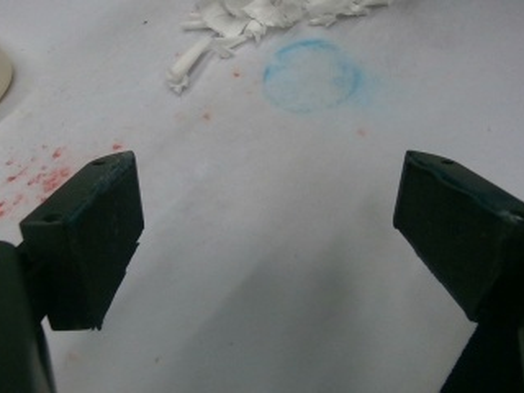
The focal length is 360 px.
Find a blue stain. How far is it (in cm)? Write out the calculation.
Location: (315, 77)
Endpoints: (264, 76), (362, 76)
Span in pixels = 362 − 264 = 98 px
Real span ≈ 4.6 cm
Depth = focal length × real span ÷ span in pixels = 360 × 4.6 ÷ 98 = 16.9 cm
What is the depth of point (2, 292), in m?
0.062
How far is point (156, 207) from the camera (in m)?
0.149
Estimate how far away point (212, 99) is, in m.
0.175
